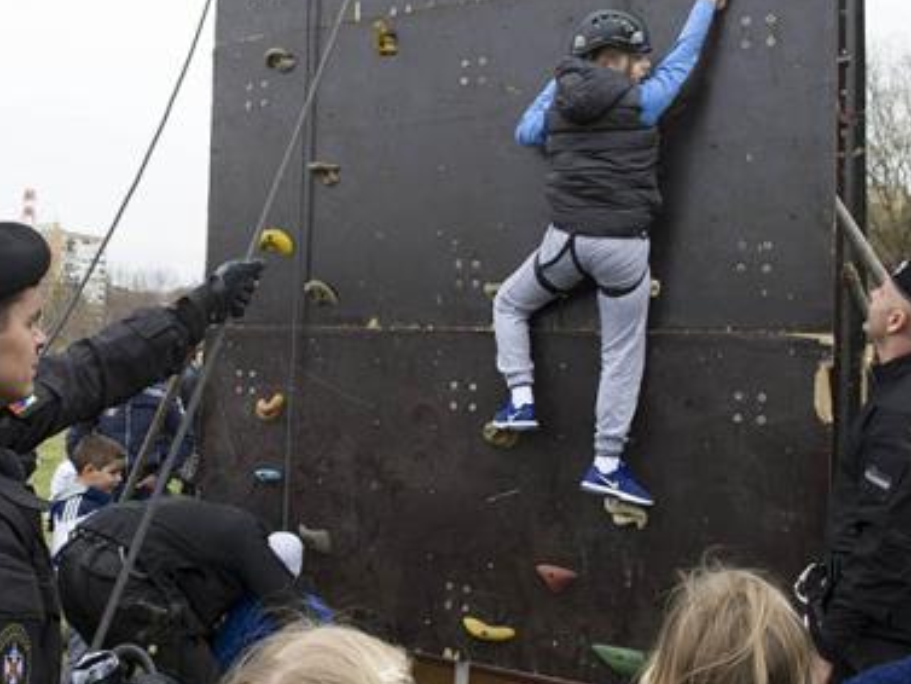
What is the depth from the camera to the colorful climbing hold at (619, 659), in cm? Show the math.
Edges: (591, 648), (646, 662)
Actual size parallel to the image plane ≈ 18.0 cm
Apparent size = sqrt((646 - 591)^2 + (662 - 648)^2) = 57 px
Focal length ≈ 1030 px
Depth = focal length * actual size / apparent size = 1030 * 18.0 / 57 = 325.3 cm
